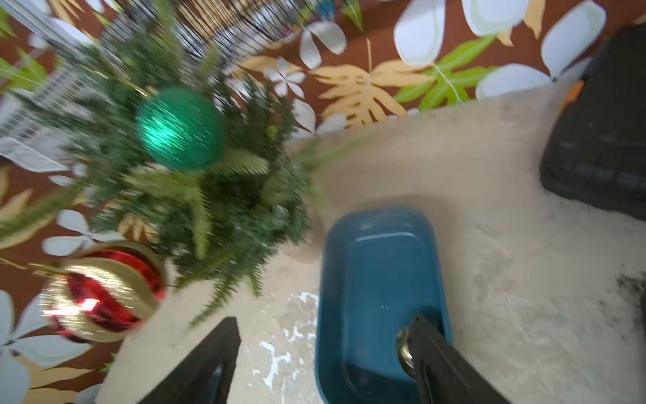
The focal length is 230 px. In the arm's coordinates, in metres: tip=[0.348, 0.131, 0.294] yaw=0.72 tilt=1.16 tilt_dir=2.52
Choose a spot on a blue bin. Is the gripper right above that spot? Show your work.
Blue bin: pixel (382, 285)
Going straight down, the gripper lands at: (423, 367)
Offset right in the picture ≈ -0.034 m
Offset up in the picture ≈ 0.101 m
Picture right, in the arm's axes = (cos(yaw), sin(yaw)) = (cos(0.72), sin(0.72)) = (0.752, 0.659)
Picture up, in the arm's axes = (-sin(yaw), cos(yaw)) = (-0.659, 0.752)
Move = offset right × picture right + offset up × picture up = -0.034 × (0.752, 0.659) + 0.101 × (-0.659, 0.752) = (-0.092, 0.054) m
New position = tip + move = (0.348, 0.131) + (-0.092, 0.054) = (0.256, 0.185) m
Length of the move = √((-0.092)² + 0.054²) = 0.107 m
Lined up (within 0.02 m)? 0.107 ≥ 0.02, so no
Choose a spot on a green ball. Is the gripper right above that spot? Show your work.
Green ball: pixel (180, 124)
Going straight down, the gripper lands at: (423, 367)
Offset right in the picture ≈ -0.081 m
Offset up in the picture ≈ 0.116 m
Picture right, in the arm's axes = (cos(yaw), sin(yaw)) = (cos(0.72), sin(0.72)) = (0.752, 0.659)
Picture up, in the arm's axes = (-sin(yaw), cos(yaw)) = (-0.659, 0.752)
Move = offset right × picture right + offset up × picture up = -0.081 × (0.752, 0.659) + 0.116 × (-0.659, 0.752) = (-0.137, 0.034) m
New position = tip + move = (0.348, 0.131) + (-0.137, 0.034) = (0.211, 0.165) m
Length of the move = √((-0.137)² + 0.034²) = 0.141 m
Lined up (within 0.02 m)? 0.141 ≥ 0.02, so no
